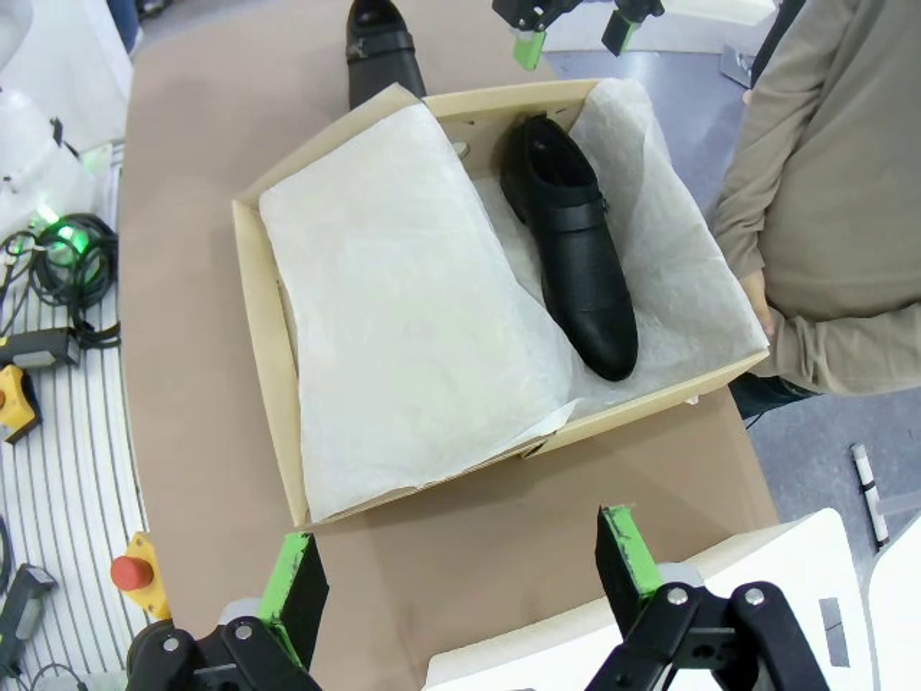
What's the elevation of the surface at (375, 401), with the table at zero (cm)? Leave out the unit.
5.7
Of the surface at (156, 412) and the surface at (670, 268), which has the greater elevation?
surface at (670, 268)
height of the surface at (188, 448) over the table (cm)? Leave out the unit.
0.0
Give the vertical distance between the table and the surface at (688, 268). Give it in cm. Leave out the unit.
8.2
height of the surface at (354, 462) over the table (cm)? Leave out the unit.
5.2
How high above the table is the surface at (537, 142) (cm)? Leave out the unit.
8.0
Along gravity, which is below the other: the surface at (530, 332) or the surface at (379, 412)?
surface at (379, 412)
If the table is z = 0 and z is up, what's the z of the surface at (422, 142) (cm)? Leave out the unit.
11.5
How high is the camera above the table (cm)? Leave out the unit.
45.8
